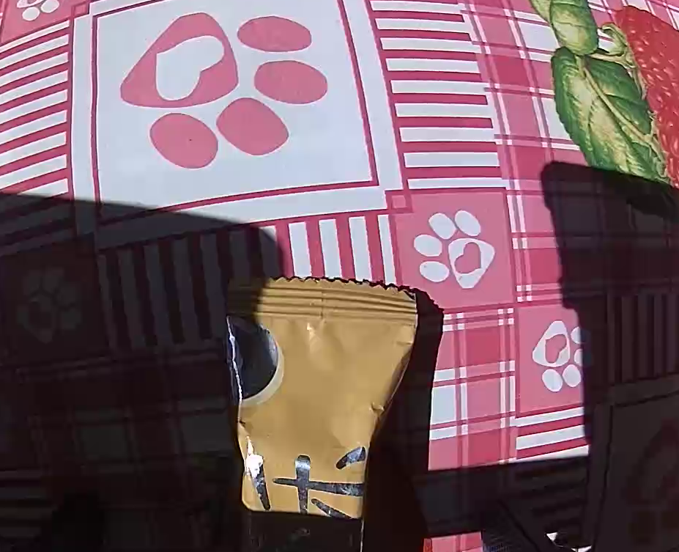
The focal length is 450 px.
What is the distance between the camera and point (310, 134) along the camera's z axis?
4.65 inches

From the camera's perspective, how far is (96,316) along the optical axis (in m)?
0.110

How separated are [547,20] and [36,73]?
16.7 cm

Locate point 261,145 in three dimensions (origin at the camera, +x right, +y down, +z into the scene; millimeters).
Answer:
(-20, -35, 116)

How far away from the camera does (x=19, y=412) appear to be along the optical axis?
4.18 inches

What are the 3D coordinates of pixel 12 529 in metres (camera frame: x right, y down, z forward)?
(-0.109, 0.080, 0.104)

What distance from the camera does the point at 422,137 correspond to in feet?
0.399

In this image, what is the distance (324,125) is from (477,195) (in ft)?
0.150

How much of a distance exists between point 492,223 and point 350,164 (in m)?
0.043

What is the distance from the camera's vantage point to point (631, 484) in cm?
13.0

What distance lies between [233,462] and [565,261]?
11.4 centimetres

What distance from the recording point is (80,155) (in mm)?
111

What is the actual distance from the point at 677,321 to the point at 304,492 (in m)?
0.143

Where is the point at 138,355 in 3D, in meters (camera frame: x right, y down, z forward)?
(-0.054, 0.020, 0.111)

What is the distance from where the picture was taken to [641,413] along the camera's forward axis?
130 millimetres

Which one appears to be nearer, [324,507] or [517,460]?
[324,507]

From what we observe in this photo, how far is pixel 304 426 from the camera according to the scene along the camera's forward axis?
102 millimetres

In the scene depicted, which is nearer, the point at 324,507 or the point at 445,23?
the point at 324,507

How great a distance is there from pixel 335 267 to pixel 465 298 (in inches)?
1.46

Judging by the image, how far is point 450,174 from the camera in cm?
12.2
